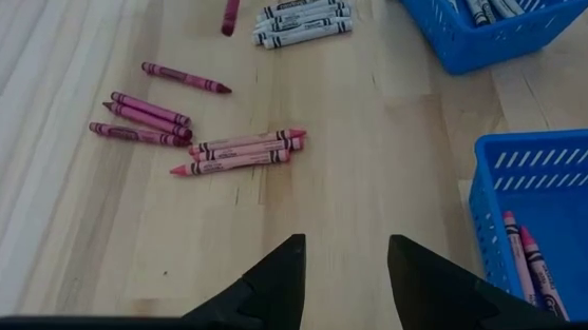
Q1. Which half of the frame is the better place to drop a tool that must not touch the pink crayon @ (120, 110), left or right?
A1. Right.

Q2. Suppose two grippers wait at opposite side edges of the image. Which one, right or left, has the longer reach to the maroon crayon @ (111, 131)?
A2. Right.

